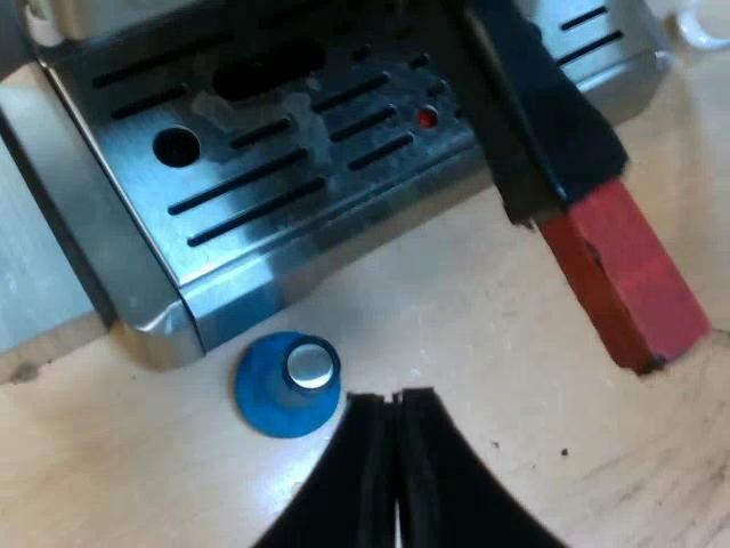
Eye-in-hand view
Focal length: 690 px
[request] Length of the straight line joining the wooden table at (x=480, y=344) and the blue tamper at (x=286, y=383), in centimetres?
[reply] approx. 13.6 centimeters
[request] In terms of depth, which comes first from the camera: the blue tamper at (x=286, y=383) or the wooden table at (x=480, y=344)?
[reply] the blue tamper
[request] What's the camera depth reading for pixel (x=165, y=249), in centimetres?
[reply] approx. 28.1 centimeters
[request] How much is the distance from pixel (x=197, y=65) to pixel (x=143, y=448), in centimetres?
[reply] approx. 17.2 centimeters
